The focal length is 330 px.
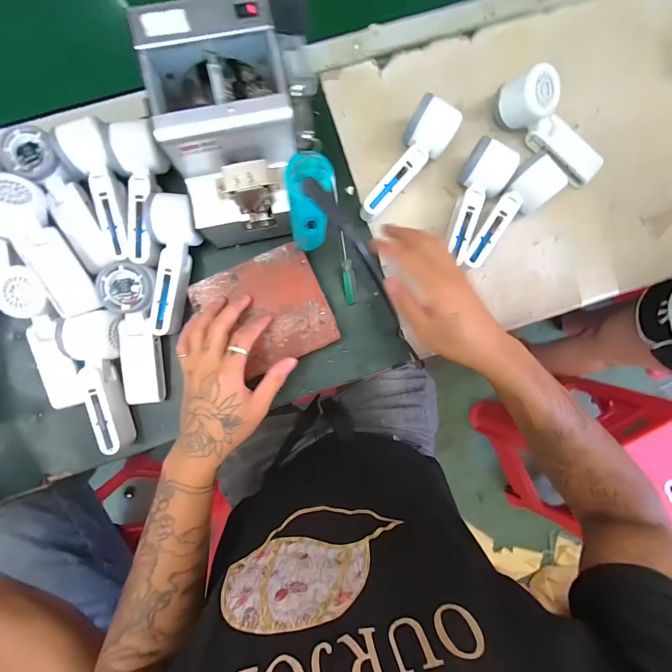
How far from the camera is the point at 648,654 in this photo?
0.685 ft

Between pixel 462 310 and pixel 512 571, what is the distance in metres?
1.266

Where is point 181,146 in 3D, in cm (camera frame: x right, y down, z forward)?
(-14.1, -17.3, 30.4)

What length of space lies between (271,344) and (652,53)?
2.196ft

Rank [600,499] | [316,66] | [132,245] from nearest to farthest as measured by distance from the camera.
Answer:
[600,499] → [132,245] → [316,66]

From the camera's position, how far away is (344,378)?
438 mm

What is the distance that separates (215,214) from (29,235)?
200 mm

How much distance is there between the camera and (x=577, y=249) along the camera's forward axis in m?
0.460

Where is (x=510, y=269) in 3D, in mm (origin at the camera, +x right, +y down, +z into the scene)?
(239, -91, 455)

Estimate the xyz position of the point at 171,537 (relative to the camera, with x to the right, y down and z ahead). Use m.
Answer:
(-0.163, 0.199, 0.330)

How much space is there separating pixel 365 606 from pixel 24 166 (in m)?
0.551

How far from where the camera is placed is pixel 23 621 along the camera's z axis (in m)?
0.371

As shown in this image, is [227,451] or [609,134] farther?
[609,134]

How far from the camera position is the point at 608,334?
0.732 meters

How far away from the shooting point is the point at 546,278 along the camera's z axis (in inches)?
18.05

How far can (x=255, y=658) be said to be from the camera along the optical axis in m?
0.210

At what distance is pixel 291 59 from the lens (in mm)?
437

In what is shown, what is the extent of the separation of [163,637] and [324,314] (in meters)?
0.358

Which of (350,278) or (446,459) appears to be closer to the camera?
(350,278)

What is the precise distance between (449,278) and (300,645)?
0.314m

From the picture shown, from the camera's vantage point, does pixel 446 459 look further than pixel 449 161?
Yes

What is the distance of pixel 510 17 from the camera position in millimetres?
459

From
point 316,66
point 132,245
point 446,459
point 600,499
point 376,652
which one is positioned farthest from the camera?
point 446,459
